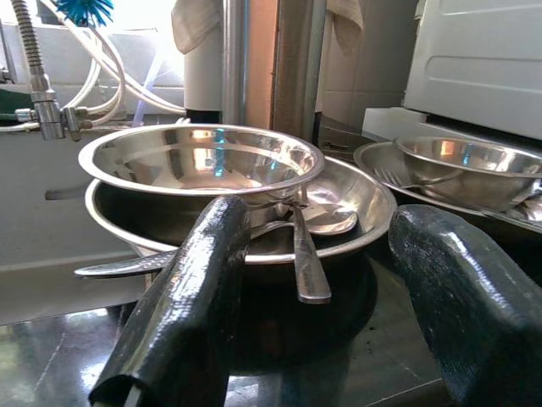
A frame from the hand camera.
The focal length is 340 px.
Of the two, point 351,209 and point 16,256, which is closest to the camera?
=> point 351,209
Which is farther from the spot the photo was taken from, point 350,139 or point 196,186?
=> point 350,139
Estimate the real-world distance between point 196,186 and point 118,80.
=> about 12.2 inches
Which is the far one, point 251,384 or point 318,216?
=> point 318,216
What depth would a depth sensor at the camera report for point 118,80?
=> about 17.9 inches
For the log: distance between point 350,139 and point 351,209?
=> about 11.8 inches
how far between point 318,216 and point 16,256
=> about 21.5 inches
